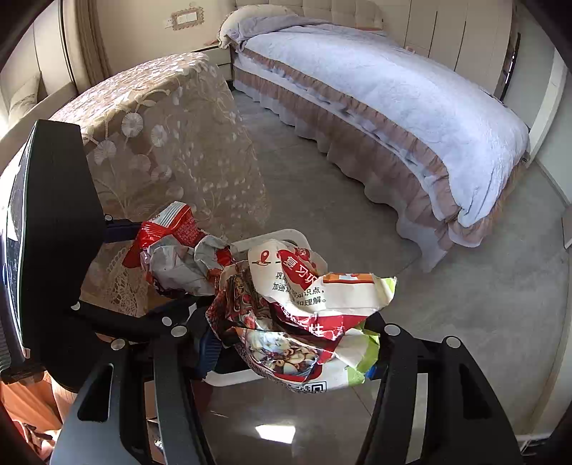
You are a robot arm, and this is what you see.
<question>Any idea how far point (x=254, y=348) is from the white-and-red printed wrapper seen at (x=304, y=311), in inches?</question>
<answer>Straight line: 1.0 inches.</answer>
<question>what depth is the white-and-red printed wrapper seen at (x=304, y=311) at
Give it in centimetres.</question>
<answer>7.4 centimetres from the camera.</answer>
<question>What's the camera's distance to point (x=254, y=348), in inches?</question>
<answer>About 3.0 inches.</answer>
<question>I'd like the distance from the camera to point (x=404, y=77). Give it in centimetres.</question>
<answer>Depth: 40.7 centimetres.</answer>
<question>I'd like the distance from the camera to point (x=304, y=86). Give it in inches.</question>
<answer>Looks like 29.5 inches.</answer>
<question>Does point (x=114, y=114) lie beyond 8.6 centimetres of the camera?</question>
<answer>yes</answer>
